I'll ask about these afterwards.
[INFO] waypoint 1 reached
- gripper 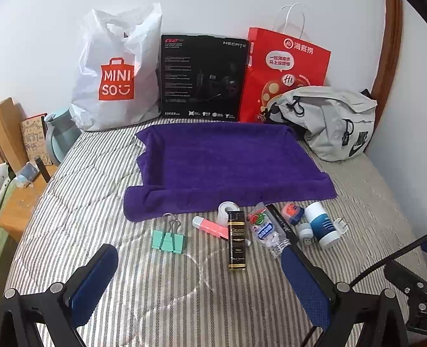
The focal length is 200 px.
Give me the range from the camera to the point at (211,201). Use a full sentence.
The z-distance from the camera to the point at (211,201) is 29 centimetres.
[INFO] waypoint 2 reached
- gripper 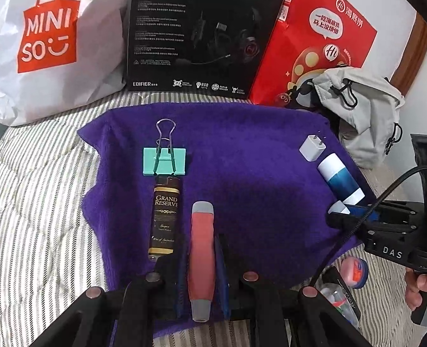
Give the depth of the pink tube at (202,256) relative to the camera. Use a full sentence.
Along the camera's viewing axis, the pink tube at (202,256) is 11 centimetres out.
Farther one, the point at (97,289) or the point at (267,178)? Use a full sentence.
Ranking the point at (97,289) and the point at (267,178) by depth, the farther comes out as the point at (267,178).
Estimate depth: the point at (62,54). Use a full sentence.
Looking through the camera, the point at (62,54) is about 14 centimetres away.
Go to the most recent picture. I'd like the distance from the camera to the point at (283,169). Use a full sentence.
The point at (283,169) lies at roughly 24 centimetres from the camera.
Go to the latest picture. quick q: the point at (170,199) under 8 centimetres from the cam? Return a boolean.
false
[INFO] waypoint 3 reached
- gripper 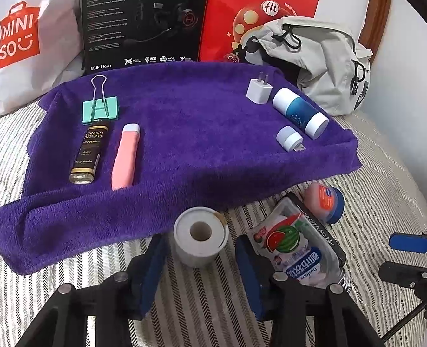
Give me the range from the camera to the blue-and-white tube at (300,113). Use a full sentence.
From the lens, the blue-and-white tube at (300,113) is about 22 centimetres away.
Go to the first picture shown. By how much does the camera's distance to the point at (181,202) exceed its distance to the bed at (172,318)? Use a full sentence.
The range offset of the point at (181,202) beyond the bed at (172,318) is 11 centimetres.
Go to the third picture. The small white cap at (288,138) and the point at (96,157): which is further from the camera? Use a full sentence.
Of the small white cap at (288,138) and the point at (96,157), the camera is farther from the small white cap at (288,138).
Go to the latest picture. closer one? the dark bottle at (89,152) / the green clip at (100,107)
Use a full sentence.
For the dark bottle at (89,152) versus the green clip at (100,107), closer to the camera is the dark bottle.
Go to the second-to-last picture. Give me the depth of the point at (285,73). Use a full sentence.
The camera's distance to the point at (285,73) comes out to 28 centimetres.
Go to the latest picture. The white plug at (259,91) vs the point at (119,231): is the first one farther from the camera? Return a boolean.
true
